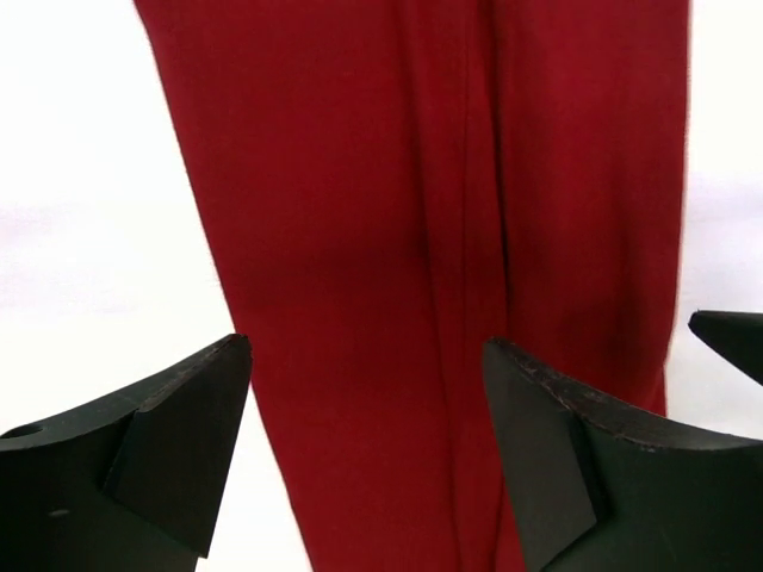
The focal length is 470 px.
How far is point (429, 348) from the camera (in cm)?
23.1
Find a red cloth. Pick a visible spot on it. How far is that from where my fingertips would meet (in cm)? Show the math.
Where the fingertips would meet: pixel (366, 343), depth ≈ 14.9 cm
Red cloth: pixel (383, 149), depth ≈ 20.2 cm
Forward = object depth − fingertip depth = 20.2 − 14.9 = 5.3 cm
Right of the fingertips ≈ 0.5 cm
Down from the fingertips ≈ -7.8 cm
Total distance = √(forward² + right² + down²) = √(5.3² + 0.5² + (-7.8)²) = 9.4 cm
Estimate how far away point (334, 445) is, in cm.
24.1
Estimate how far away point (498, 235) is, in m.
0.216
